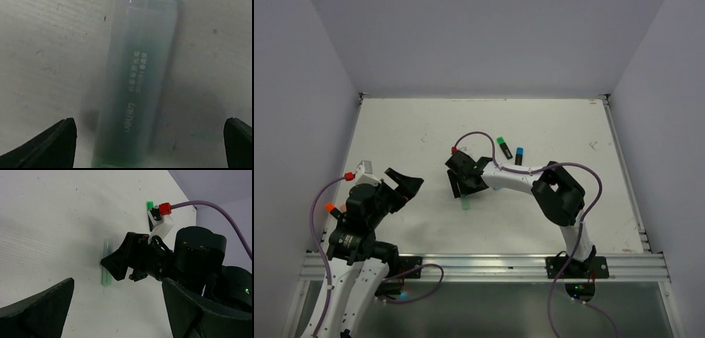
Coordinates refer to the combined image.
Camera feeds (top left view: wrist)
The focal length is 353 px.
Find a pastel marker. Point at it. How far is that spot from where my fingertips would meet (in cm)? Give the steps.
Where the fingertips would meet: pixel (149, 113), depth ≈ 14.9 cm
Pastel marker: pixel (138, 65), depth ≈ 13.7 cm
Forward = object depth − fingertip depth = 13.7 − 14.9 = -1.2 cm
Right of the fingertips ≈ -0.4 cm
Down from the fingertips ≈ -2.0 cm
Straight-line distance = √(forward² + right² + down²) = √((-1.2)² + (-0.4)² + (-2.0)²) = 2.4 cm
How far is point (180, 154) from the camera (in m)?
0.163
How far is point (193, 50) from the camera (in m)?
0.144
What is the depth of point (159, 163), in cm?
16.6
